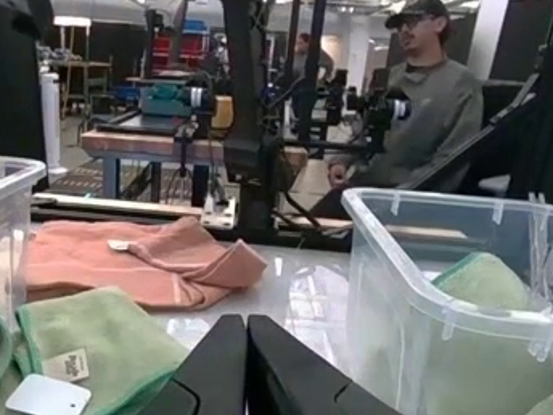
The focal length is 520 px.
To be level with the green towel located at (92,320), the gripper must still advance 0.288 meters.
Lining the jaws up with the white tag located at (45,398) requires a translation of 0.118 meters left and 0.161 meters down.
For the fingertips to be even with the white tag located at (45,398), the arm must advance 0.204 meters.
To be in line with the green towel located at (92,320), the fingertips should slide 0.101 meters left.
